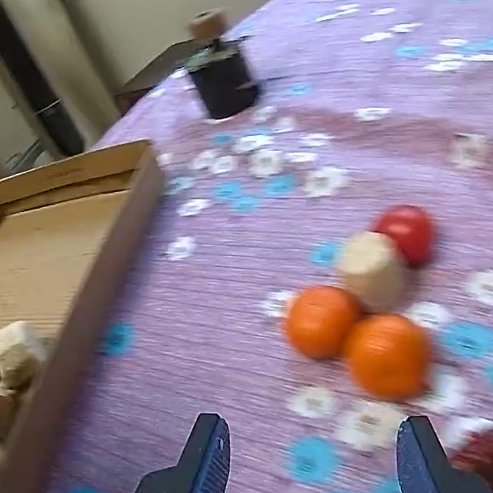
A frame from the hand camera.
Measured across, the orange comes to 35 mm.
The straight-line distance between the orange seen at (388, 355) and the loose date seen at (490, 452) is 53 mm.
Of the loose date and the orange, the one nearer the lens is the loose date.
